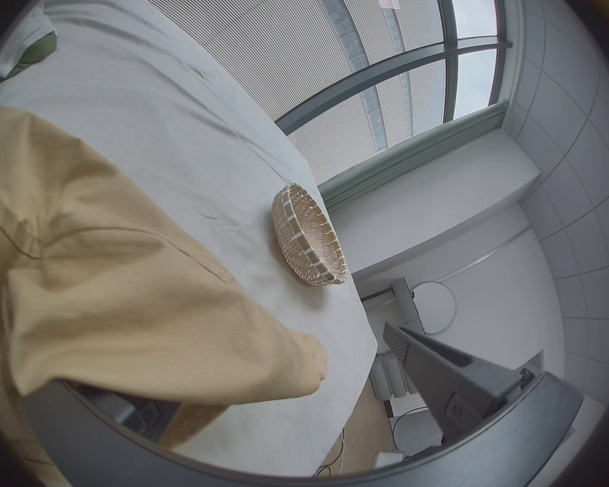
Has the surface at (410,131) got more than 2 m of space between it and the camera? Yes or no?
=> no
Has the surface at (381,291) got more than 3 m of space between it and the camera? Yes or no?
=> no
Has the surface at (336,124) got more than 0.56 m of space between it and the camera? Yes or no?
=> yes
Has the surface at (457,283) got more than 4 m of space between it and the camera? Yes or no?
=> no
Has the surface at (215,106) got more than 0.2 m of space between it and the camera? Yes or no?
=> yes
